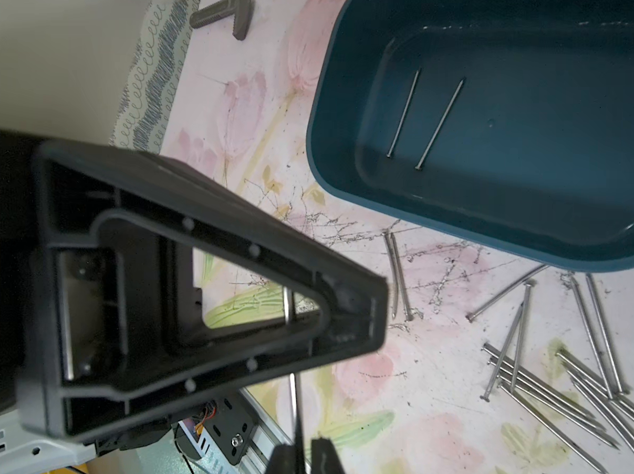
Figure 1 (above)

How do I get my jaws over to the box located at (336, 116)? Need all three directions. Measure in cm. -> right 3.1 cm, up 5.5 cm, forward 26.8 cm
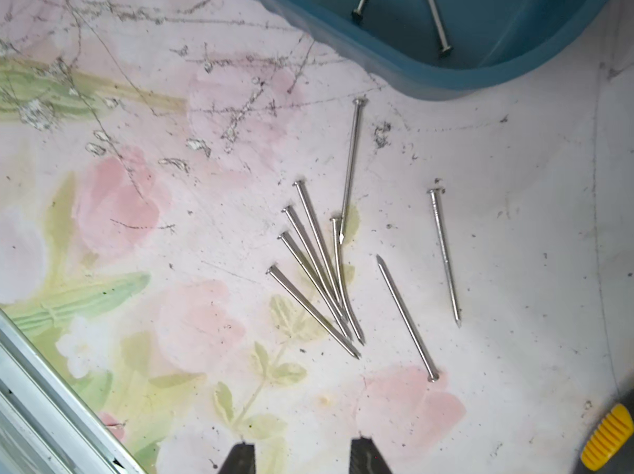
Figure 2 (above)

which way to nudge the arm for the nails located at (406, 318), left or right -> right
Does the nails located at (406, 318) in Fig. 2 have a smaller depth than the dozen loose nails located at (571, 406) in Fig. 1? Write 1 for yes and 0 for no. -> 1
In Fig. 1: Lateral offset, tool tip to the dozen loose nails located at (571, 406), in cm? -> right 18.2 cm
